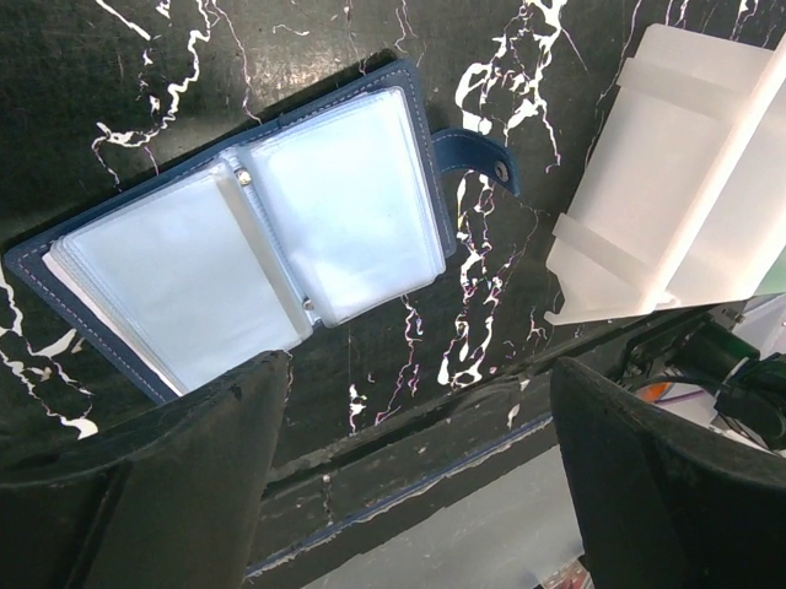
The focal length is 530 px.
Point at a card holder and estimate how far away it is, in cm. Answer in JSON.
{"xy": [286, 232], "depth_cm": 21.7}
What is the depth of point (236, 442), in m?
0.111
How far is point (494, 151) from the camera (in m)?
0.257
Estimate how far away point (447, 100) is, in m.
0.235
